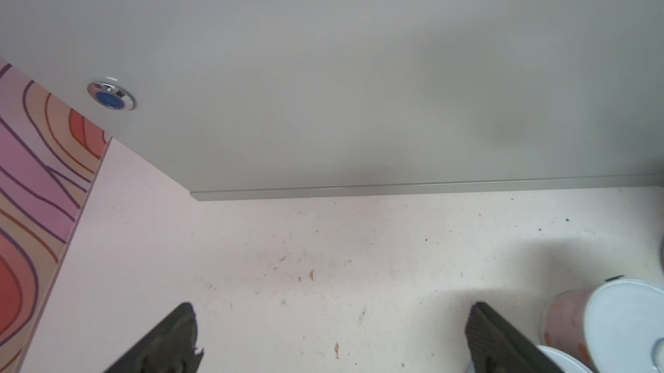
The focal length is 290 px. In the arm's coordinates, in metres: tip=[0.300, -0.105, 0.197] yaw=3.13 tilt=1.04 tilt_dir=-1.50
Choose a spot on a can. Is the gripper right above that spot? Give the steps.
Can: at (653, 346)
Going straight down, the gripper lands at: (360, 342)
Error right in the picture ≈ 0.181 m
Error up in the picture ≈ -0.007 m
Picture right, in the arm's axes = (cos(yaw), sin(yaw)) = (cos(3.13), sin(3.13)) = (-1.000, 0.012)
Picture up, in the arm's axes = (-sin(yaw), cos(yaw)) = (-0.012, -1.000)
Move = error right × picture right + error up × picture up = 0.181 × (-1.000, 0.012) + (-0.007) × (-0.012, -1.000) = (-0.181, 0.009) m
Target = tip + move = (0.300, -0.105) + (-0.181, 0.009) = (0.119, -0.096) m
Distance to move = √((-0.181)² + 0.009²) = 0.181 m
Lined up (within 0.02 m)? 0.181 ≥ 0.02, so no
